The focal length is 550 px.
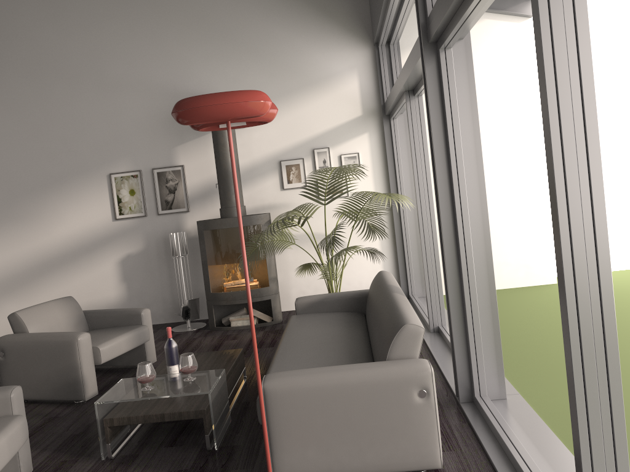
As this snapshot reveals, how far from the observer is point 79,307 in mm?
5026

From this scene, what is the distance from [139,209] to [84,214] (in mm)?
700

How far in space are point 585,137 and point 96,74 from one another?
20.6 feet

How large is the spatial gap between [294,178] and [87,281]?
289cm

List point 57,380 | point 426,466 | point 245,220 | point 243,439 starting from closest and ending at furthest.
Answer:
point 426,466
point 243,439
point 57,380
point 245,220

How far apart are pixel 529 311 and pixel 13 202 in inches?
242

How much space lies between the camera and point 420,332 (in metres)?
2.72

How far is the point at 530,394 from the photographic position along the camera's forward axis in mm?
3420

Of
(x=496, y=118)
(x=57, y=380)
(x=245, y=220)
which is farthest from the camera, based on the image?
(x=496, y=118)

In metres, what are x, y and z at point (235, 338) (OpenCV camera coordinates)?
(-0.82, 1.28, 5.65)

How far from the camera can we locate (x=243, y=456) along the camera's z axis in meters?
3.02

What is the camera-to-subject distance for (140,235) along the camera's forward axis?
675 centimetres

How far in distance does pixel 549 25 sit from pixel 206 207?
17.8 ft

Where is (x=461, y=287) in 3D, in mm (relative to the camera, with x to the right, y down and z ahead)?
(891, 442, 3323)

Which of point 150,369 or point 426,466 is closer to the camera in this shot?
point 426,466

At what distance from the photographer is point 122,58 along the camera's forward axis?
665cm

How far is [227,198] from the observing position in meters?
6.01

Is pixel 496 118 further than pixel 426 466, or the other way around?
pixel 496 118

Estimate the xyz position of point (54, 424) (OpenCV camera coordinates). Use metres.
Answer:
(-1.82, 1.47, 3.81)

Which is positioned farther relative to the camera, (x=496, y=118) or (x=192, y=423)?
(x=496, y=118)

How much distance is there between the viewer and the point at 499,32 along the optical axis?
6.43 m

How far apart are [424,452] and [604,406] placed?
108 cm

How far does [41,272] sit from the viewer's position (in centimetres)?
683
